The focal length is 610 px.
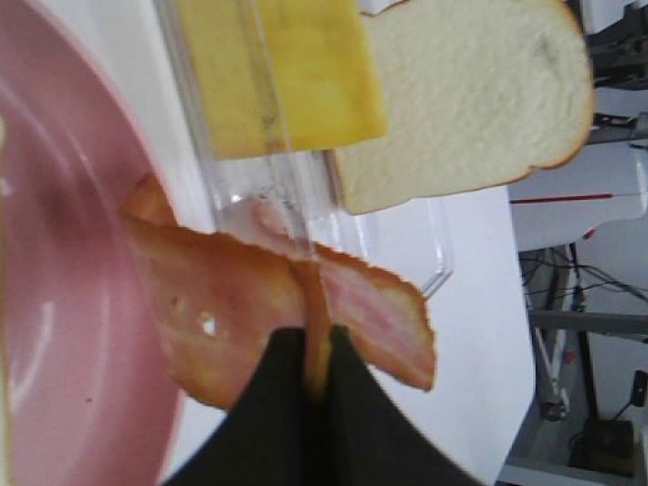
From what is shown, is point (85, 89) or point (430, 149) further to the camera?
point (430, 149)

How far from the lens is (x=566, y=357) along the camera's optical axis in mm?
3452

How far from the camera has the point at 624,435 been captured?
3.253 metres

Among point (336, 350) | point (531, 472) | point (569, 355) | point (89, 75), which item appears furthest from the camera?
point (569, 355)

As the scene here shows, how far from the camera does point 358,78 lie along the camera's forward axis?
21.1 cm

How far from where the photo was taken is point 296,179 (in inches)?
9.24

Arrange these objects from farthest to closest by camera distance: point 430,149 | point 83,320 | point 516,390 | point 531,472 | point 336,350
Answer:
point 531,472, point 516,390, point 430,149, point 83,320, point 336,350

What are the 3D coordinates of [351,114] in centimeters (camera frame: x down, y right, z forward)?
(-4.6, 1.0, 21.6)

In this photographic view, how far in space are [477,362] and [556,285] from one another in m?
2.911

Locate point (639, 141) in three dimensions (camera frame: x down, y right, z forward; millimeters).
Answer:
(-245, 760, 1512)

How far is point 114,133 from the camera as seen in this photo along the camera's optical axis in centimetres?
19.0

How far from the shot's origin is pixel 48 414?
7.70 inches

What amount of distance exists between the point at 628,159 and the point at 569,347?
2.154 meters

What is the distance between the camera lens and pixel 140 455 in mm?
201

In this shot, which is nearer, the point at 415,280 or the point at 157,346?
the point at 157,346

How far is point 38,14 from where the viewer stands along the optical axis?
0.540 ft

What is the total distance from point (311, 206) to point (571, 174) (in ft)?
5.072

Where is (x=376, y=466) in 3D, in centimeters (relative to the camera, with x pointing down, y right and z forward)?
(2.6, 0.6, 7.4)

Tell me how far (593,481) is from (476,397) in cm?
154.9

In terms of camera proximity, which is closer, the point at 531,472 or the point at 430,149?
the point at 430,149

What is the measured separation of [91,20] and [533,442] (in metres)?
3.108

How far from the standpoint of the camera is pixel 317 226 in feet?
1.096

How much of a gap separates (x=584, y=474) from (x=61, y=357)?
1.978m
